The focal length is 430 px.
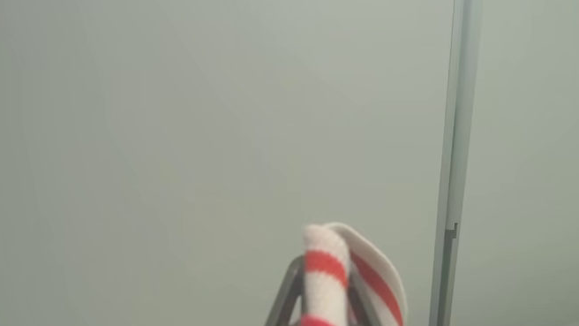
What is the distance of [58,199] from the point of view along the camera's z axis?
0.592 m

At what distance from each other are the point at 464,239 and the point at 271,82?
0.552 m

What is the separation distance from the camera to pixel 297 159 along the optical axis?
736 mm

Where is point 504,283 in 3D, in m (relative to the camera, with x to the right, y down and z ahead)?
(0.533, 0.292, 0.987)

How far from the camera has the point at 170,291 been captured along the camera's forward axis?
657 millimetres

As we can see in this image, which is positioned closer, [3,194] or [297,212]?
[3,194]

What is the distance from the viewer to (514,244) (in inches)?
38.78

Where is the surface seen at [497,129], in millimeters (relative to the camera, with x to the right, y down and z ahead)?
(455, -75, 924)

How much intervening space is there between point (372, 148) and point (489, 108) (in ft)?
1.014

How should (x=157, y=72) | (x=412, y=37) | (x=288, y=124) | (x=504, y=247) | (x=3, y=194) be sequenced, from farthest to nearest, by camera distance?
(x=504, y=247)
(x=412, y=37)
(x=288, y=124)
(x=157, y=72)
(x=3, y=194)

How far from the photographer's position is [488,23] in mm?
886

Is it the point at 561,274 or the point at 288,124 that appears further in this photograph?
the point at 561,274

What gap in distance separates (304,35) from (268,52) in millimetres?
69

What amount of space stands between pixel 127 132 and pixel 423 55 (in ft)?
1.777

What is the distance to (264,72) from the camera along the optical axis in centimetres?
70.5

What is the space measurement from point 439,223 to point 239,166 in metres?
0.457

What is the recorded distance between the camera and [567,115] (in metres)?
1.012

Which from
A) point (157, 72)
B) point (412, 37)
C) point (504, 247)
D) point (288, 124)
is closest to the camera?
point (157, 72)

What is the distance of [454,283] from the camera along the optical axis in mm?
918

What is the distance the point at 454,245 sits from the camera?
0.905m

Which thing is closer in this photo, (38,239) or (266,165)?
(38,239)

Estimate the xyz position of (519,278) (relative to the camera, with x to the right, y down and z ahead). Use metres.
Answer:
(0.583, 0.287, 1.007)

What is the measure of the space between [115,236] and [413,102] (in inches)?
22.45
